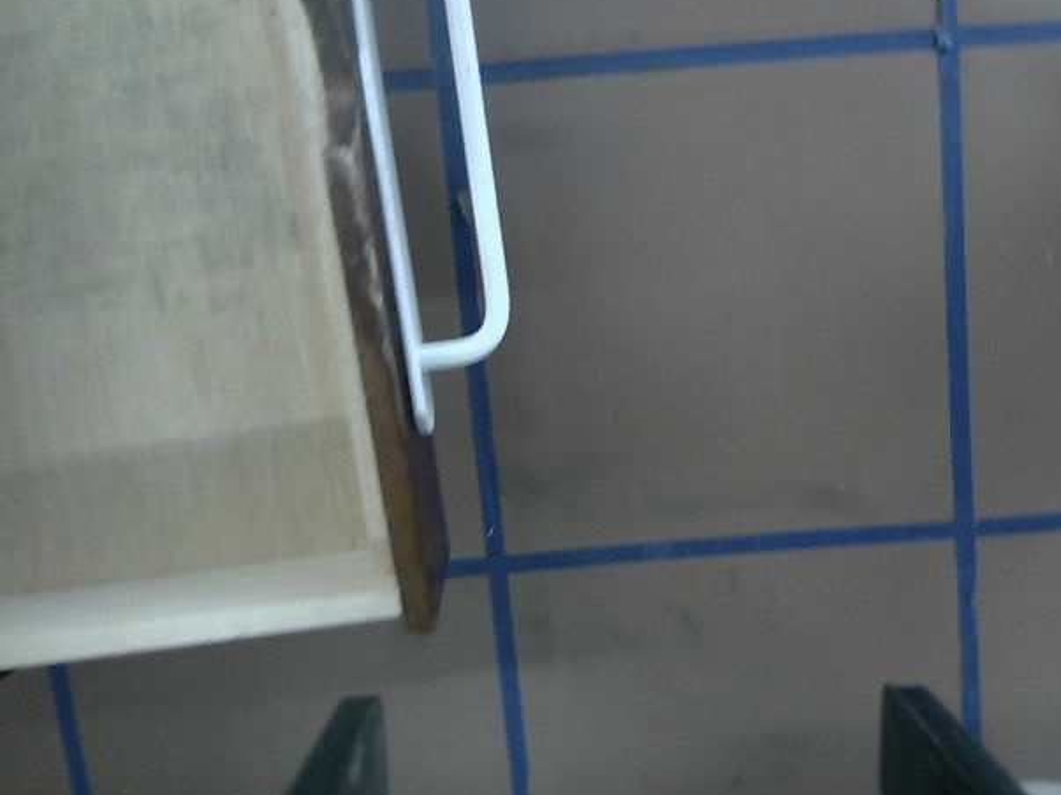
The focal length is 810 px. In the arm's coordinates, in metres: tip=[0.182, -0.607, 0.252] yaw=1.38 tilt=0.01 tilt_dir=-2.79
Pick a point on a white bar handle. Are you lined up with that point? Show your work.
White bar handle: pixel (460, 352)
Going straight down, the gripper lands at: (596, 484)
Gap right in the image ≈ -0.044 m
Gap up in the image ≈ 0.070 m
Image right, in the arm's axes = (cos(yaw), sin(yaw)) = (cos(1.38), sin(1.38)) = (0.190, 0.982)
Image up, in the arm's axes = (-sin(yaw), cos(yaw)) = (-0.982, 0.190)
Move = gap right × image right + gap up × image up = -0.044 × (0.190, 0.982) + 0.070 × (-0.982, 0.190) = (-0.077, -0.030) m
Target = tip + move = (0.182, -0.607) + (-0.077, -0.030) = (0.105, -0.637) m
Distance to move = √((-0.077)² + (-0.030)²) = 0.083 m
Lined up (within 0.02 m)? 0.083 ≥ 0.02, so no
